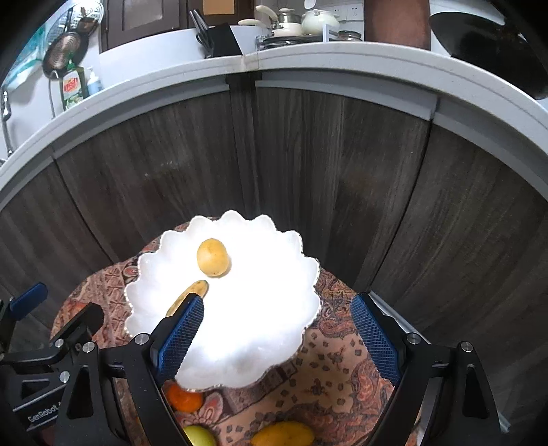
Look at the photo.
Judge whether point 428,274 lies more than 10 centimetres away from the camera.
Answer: Yes.
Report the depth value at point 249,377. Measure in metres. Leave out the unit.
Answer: 0.189
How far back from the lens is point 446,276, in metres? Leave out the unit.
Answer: 0.215
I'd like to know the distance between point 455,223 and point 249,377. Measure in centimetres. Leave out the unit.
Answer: 29.0
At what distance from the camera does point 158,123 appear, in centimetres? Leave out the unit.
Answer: 32.5
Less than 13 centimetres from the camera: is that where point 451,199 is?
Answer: No.
